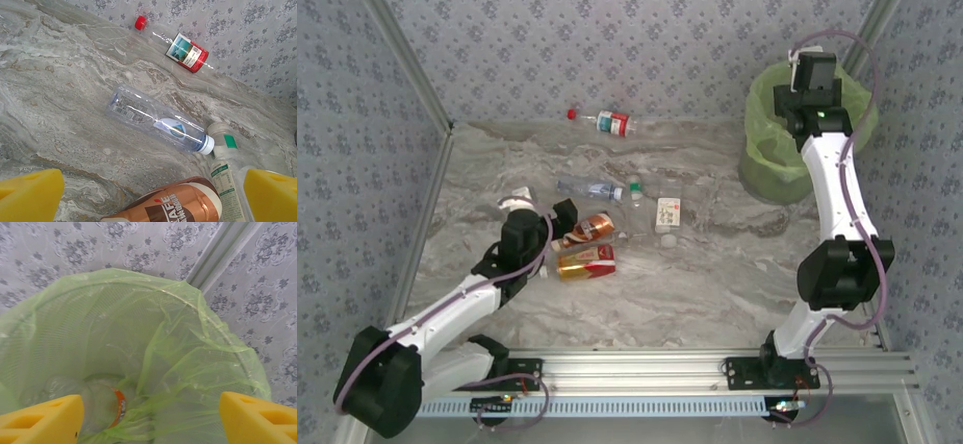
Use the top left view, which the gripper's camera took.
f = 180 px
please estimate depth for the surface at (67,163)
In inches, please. about 8.9 in
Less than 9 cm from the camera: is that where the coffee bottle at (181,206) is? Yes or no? no
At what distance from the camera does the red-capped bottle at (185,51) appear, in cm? about 43.0 cm
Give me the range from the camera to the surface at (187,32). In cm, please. about 48.8 cm
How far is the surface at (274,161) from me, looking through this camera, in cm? about 41.0 cm
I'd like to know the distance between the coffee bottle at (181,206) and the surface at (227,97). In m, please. about 0.363 m
